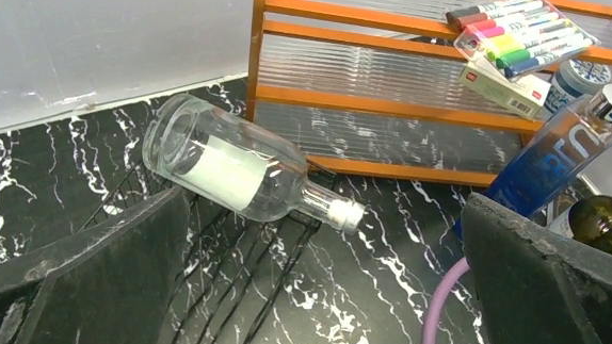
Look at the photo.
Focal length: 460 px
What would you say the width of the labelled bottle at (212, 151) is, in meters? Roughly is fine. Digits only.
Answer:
0.09
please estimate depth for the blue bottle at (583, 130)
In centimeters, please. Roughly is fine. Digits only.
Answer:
46
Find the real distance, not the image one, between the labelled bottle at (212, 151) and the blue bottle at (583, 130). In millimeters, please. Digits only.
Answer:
380
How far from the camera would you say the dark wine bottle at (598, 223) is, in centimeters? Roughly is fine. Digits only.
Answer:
49
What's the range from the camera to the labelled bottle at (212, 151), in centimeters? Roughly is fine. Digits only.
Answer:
48
